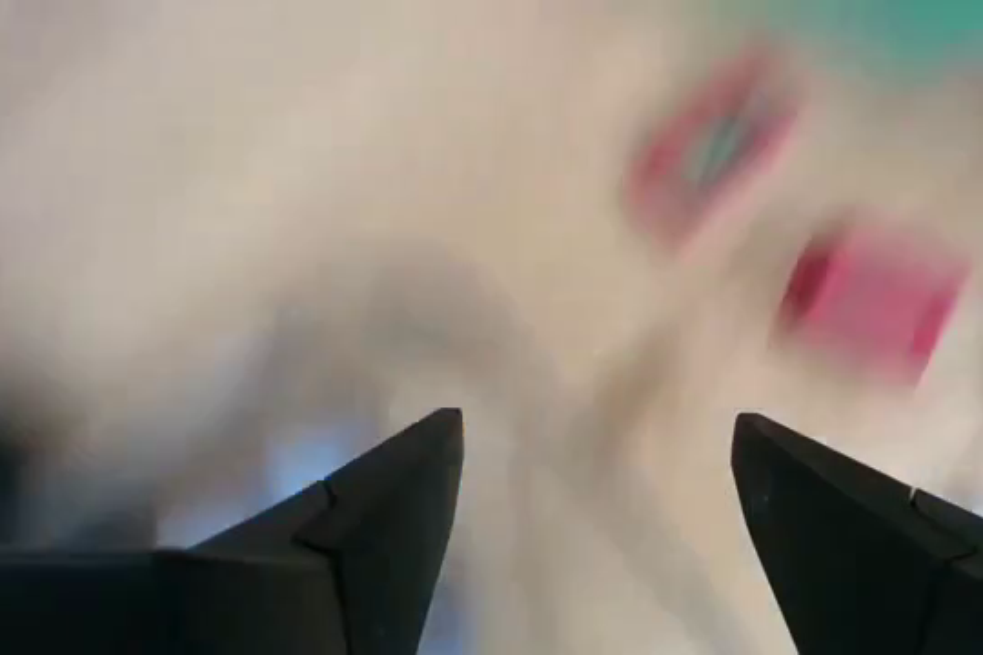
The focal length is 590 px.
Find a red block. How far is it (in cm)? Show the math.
Location: (872, 290)
Endpoints: (845, 351), (898, 235)
Span in the image = √((898 − 845)² + (351 − 235)²) = 128 px
True span ≈ 5.5 cm
Distance = focal length × true span / span in the image = 590 × 5.5 / 128 = 25.4 cm
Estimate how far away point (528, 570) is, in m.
0.261
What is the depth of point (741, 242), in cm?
25.1
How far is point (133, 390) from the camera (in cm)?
23.9
